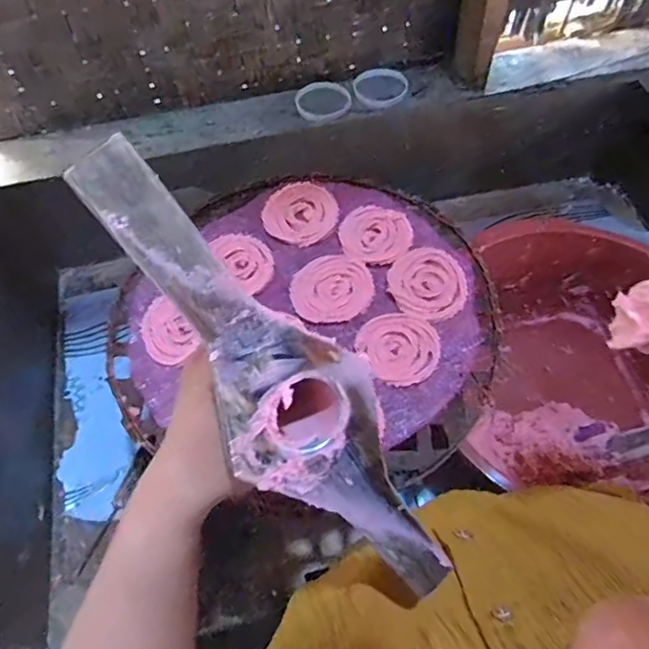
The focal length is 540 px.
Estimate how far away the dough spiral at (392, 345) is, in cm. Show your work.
Edge pixels: (354, 347), (441, 347)
Real size ≈ 8.5 cm
Apparent size = 441 - 354 = 87 px
Depth = focal length × real size / apparent size = 540 × 8.5 / 87 = 52.8 cm
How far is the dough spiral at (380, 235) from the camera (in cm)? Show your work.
Edge pixels: (338, 235), (414, 235)
Real size ≈ 8.3 cm
Apparent size = 414 - 338 = 76 px
Depth = focal length × real size / apparent size = 540 × 8.3 / 76 = 59.0 cm
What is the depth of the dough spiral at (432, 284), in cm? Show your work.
Edge pixels: (387, 282), (468, 282)
Real size ≈ 8.4 cm
Apparent size = 468 - 387 = 81 px
Depth = focal length × real size / apparent size = 540 × 8.4 / 81 = 56.0 cm
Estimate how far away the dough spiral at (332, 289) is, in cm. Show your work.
Edge pixels: (289, 289), (375, 289)
Real size ≈ 8.9 cm
Apparent size = 375 - 289 = 86 px
Depth = focal length × real size / apparent size = 540 × 8.9 / 86 = 55.9 cm
